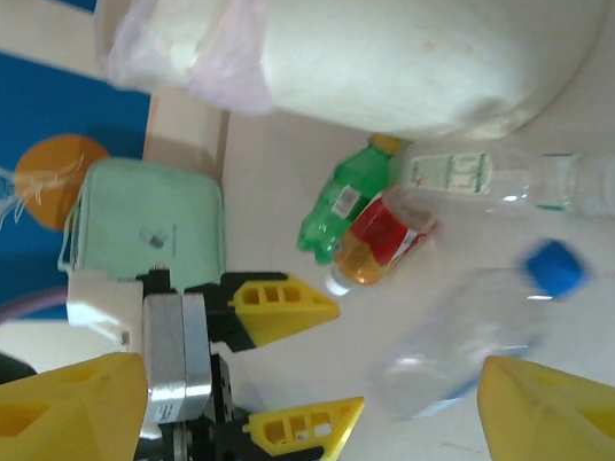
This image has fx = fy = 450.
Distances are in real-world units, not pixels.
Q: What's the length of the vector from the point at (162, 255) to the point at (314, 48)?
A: approximately 54.3cm
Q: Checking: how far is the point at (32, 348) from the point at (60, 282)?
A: approximately 10.8cm
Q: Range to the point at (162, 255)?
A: approximately 70.3cm
